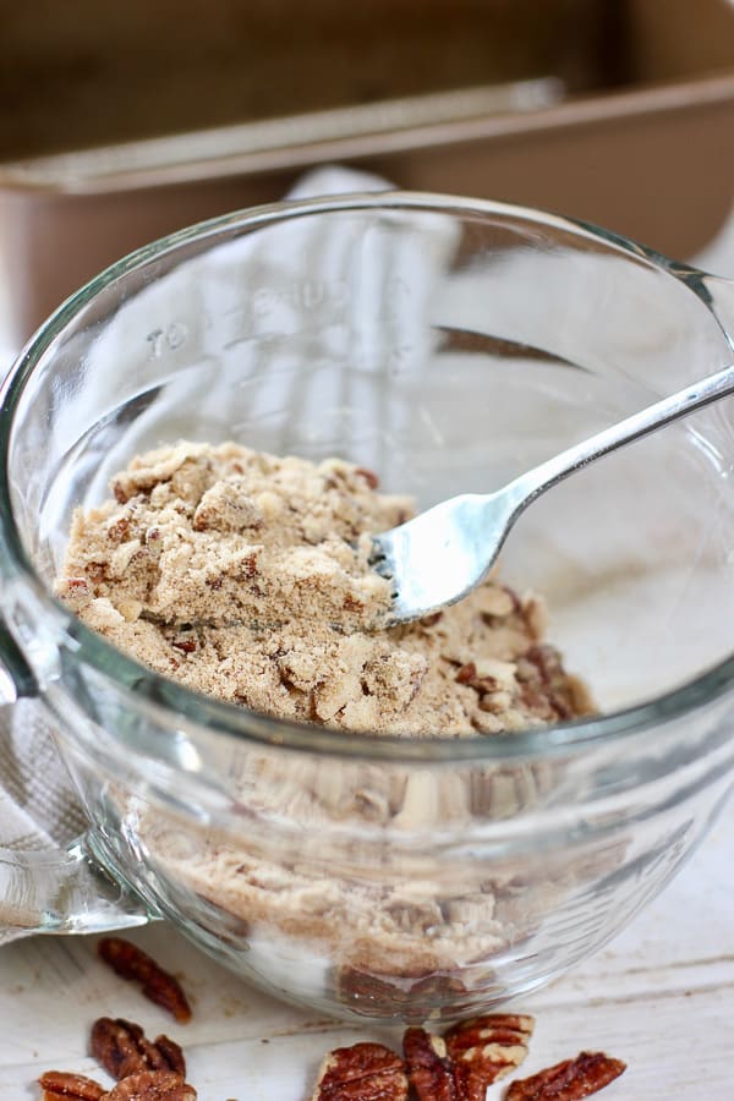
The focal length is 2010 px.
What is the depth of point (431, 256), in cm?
58.4
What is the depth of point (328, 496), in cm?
54.0
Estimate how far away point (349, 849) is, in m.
0.435
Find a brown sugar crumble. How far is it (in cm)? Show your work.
Location: (299, 601)
Endpoints: (75, 516), (585, 711)
Apparent size = √((585 - 75)² + (711 - 516)²) = 546 px
Real size ≈ 13.7 cm
Depth = focal length · real size / apparent size = 2010 · 13.7 / 546 = 50.4 cm
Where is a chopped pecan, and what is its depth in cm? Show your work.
Location: (146, 975)
Endpoints: (103, 938), (190, 1014)
Apparent size = √((190 - 103)² + (1014 - 938)²) = 116 px
Real size ≈ 3.0 cm
Depth = focal length · real size / apparent size = 2010 · 3.0 / 116 = 52.0 cm
